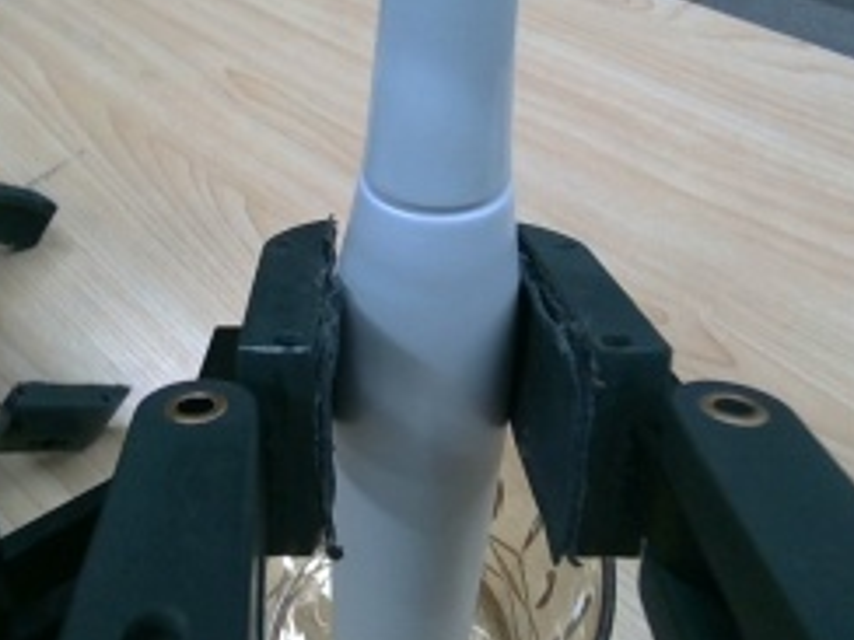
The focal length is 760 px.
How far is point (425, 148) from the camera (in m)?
0.08
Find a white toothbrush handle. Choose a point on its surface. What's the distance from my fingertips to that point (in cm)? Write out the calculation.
Where the fingertips would meet: pixel (412, 281), depth: about 11.2 cm
White toothbrush handle: pixel (435, 169), depth: about 7.9 cm
Forward = object depth - fingertip depth = 7.9 - 11.2 = -3.3 cm
Right of the fingertips: about 0.0 cm
Down from the fingertips: about -1.4 cm
Total distance = sqrt(forward^2 + right^2 + down^2) = sqrt((-3.3)^2 + 0.0^2 + (-1.4)^2) = 3.6 cm
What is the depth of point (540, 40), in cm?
37.3
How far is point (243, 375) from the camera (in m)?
0.07
